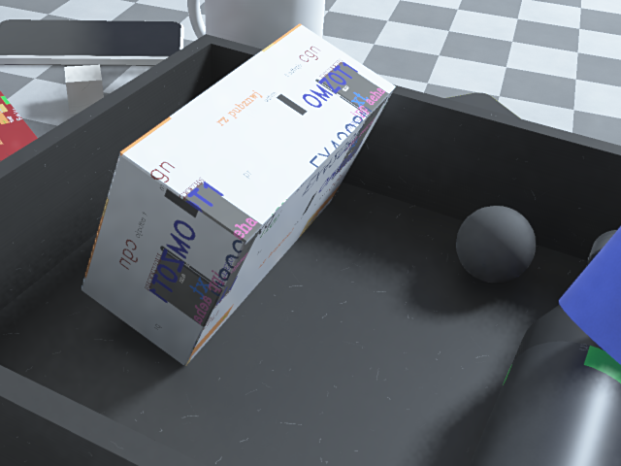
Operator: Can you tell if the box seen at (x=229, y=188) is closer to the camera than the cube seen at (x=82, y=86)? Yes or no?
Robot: yes
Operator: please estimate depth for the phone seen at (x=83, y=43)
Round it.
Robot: 66cm
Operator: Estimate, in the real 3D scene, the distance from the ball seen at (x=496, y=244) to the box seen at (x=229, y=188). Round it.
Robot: 16cm
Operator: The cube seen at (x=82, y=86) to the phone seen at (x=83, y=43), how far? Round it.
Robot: 11cm
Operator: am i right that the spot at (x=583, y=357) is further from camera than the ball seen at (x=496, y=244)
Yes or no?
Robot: no
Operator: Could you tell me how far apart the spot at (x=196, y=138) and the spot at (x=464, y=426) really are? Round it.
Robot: 18cm
